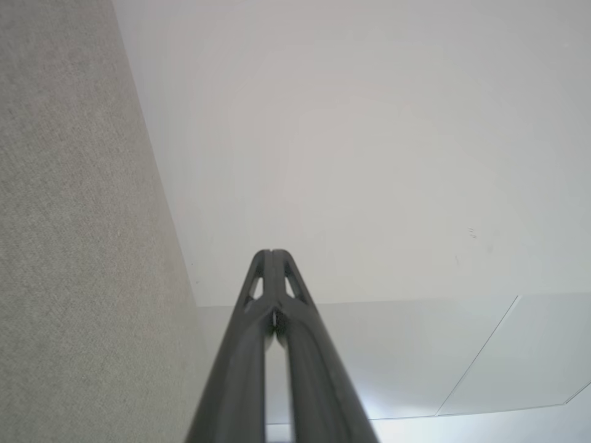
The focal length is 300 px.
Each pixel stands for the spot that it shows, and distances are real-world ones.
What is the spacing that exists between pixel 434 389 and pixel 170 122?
4.002 ft

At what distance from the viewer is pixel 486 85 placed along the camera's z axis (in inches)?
19.22

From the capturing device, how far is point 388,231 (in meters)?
0.683

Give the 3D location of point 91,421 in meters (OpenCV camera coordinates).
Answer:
(-0.159, 0.157, 0.223)

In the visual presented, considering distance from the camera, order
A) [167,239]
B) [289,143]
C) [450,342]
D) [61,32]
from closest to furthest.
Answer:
[61,32] < [167,239] < [289,143] < [450,342]

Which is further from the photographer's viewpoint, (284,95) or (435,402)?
(435,402)

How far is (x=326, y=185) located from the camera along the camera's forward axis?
0.623 meters

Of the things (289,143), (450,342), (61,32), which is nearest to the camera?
(61,32)

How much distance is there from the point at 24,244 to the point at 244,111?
1.434 ft

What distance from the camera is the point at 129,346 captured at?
0.286 meters

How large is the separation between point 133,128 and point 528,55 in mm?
576

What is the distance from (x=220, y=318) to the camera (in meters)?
0.886

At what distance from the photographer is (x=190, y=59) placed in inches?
18.94

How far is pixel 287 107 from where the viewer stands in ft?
1.748

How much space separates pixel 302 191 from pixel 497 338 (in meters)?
0.776

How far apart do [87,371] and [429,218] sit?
63.3cm

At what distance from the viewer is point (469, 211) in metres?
0.643

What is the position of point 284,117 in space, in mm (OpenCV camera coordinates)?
(-20, -190, 544)

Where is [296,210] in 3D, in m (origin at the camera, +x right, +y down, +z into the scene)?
(0.001, -0.025, 0.665)

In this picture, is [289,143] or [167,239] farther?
[289,143]

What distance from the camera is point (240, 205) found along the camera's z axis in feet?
2.160

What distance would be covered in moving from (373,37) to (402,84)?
88mm

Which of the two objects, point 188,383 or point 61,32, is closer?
point 61,32
